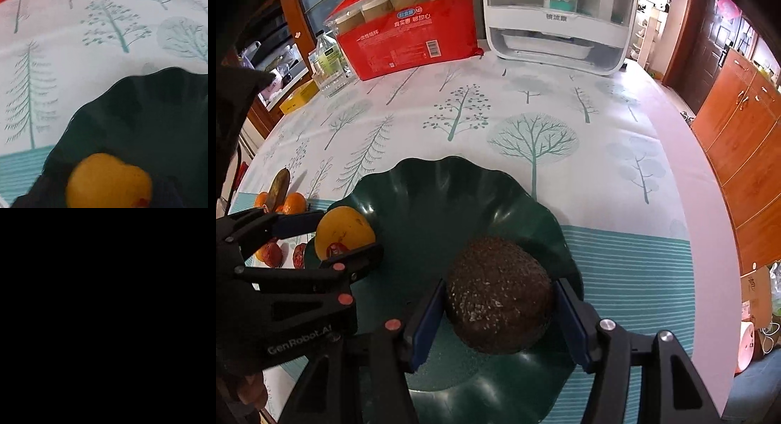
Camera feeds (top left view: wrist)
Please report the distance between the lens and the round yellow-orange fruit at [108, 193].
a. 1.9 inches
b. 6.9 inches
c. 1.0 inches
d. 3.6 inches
d
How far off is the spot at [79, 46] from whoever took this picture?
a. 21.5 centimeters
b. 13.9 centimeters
a
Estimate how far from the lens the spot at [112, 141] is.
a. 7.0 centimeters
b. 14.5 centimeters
b
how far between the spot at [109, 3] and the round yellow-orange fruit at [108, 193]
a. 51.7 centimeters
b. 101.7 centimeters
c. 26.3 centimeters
c
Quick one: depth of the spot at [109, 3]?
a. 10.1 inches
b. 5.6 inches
a
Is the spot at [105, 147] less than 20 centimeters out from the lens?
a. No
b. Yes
b
